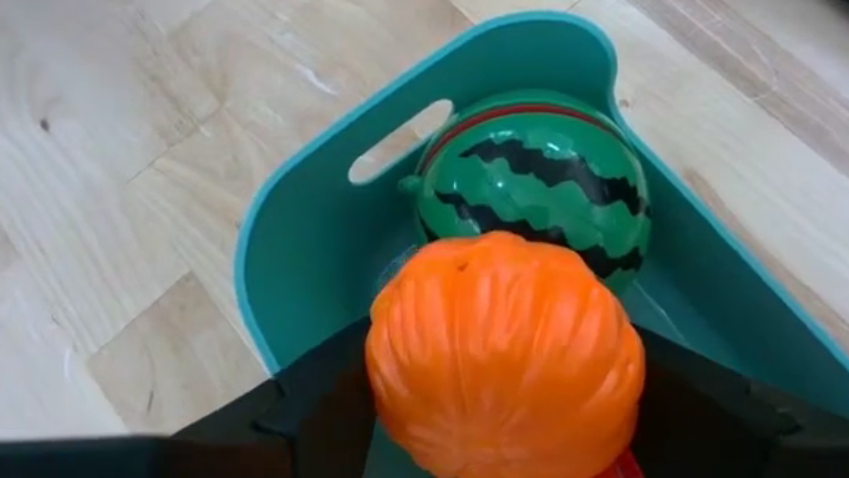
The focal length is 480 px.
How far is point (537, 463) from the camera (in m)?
0.078
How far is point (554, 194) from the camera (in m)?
0.095
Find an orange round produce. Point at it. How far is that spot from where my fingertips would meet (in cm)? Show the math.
Where the fingertips would meet: at (500, 345), depth ≈ 11.0 cm
Orange round produce: at (506, 368), depth ≈ 7.2 cm
Forward = object depth − fingertip depth = 7.2 − 11.0 = -3.8 cm
Right of the fingertips ≈ -0.3 cm
Down from the fingertips ≈ -0.3 cm
Total distance = √(forward² + right² + down²) = √((-3.8)² + (-0.3)² + (-0.3)²) = 3.8 cm
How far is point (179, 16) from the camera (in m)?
0.184
